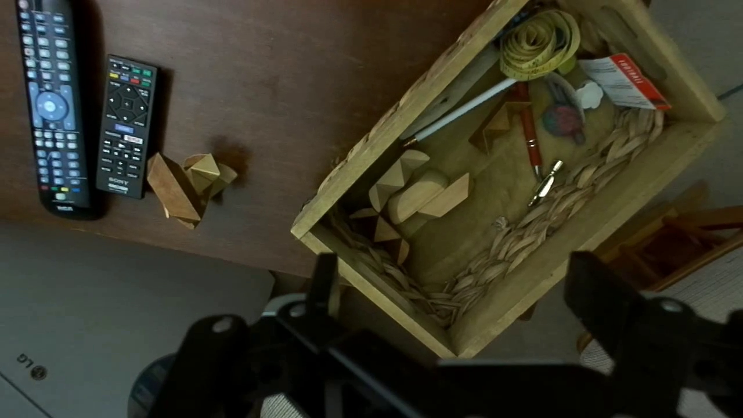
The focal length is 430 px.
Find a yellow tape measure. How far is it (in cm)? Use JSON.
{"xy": [540, 46], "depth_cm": 36.5}
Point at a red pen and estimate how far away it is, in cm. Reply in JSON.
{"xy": [530, 130], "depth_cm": 42.3}
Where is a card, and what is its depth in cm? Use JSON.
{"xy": [624, 82], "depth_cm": 36.4}
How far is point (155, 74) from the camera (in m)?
0.391
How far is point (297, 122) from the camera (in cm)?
42.8
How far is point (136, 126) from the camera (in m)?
0.401
